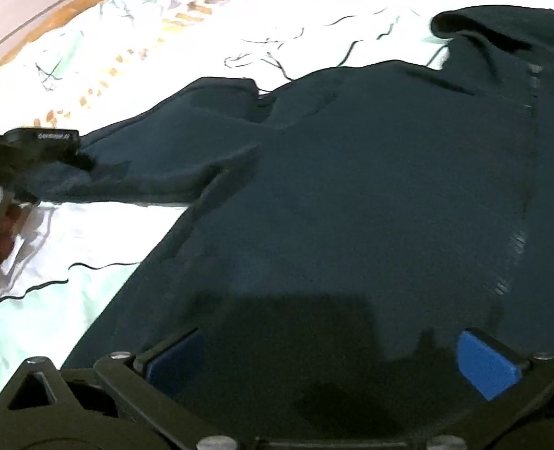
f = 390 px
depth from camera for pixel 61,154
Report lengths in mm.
About 327 mm from the camera.
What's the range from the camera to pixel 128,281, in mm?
Around 239 mm.
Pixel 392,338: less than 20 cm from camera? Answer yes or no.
yes
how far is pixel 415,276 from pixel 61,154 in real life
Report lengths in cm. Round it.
Somewhere around 32 cm.
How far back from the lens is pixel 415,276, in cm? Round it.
Close to 19 cm.
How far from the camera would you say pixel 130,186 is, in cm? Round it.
Roughly 31 cm from the viewpoint.
